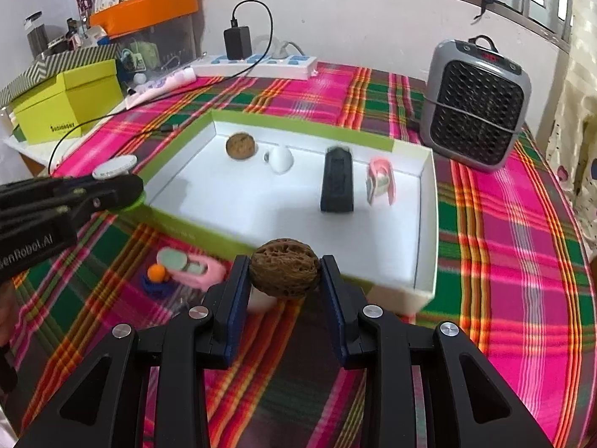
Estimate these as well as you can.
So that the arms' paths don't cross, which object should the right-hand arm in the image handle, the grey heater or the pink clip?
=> the grey heater
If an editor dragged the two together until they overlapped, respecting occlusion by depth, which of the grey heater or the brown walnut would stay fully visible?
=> the brown walnut
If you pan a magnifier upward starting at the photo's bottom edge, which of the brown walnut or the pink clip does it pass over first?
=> the brown walnut
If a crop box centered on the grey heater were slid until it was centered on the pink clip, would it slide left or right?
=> left
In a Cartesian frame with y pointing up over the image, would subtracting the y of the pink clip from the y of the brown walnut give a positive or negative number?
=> negative
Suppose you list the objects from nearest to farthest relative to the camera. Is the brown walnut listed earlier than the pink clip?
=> yes
